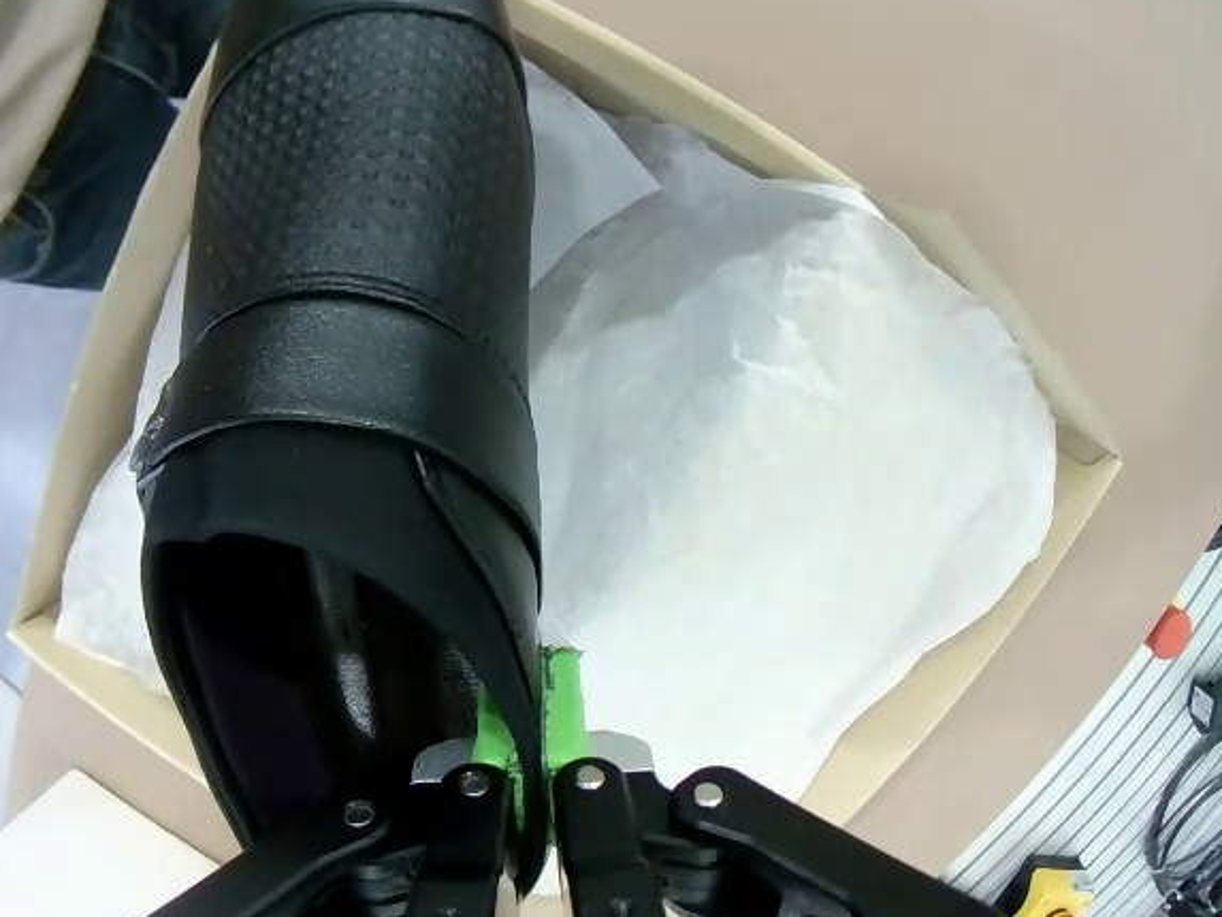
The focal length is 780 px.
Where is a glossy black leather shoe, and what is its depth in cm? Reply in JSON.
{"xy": [340, 446], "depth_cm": 10.5}
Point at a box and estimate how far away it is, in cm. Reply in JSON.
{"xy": [619, 77], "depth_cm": 23.2}
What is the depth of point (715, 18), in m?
0.312
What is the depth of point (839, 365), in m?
0.233
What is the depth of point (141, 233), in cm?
24.1
